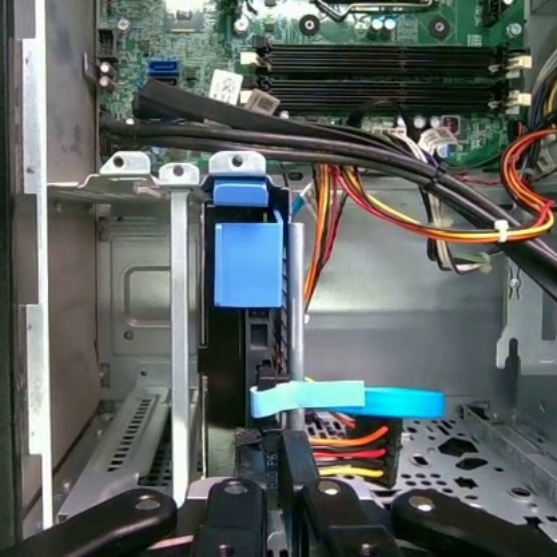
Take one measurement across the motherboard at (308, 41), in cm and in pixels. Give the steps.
Physical size ~ 24.2 cm
Edge pixels: (98, 41), (522, 41)
Size in pixels = 522 - 98 = 424 px
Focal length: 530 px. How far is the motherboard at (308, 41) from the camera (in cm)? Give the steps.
Distance = focal length * physical size / size in pixels = 530 * 24.2 / 424 = 30.2 cm
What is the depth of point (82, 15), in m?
0.27
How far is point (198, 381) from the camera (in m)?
0.17
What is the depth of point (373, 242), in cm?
32.0
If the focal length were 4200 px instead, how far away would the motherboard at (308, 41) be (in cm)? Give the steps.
Distance = focal length * physical size / size in pixels = 4200 * 24.2 / 424 = 239.7 cm
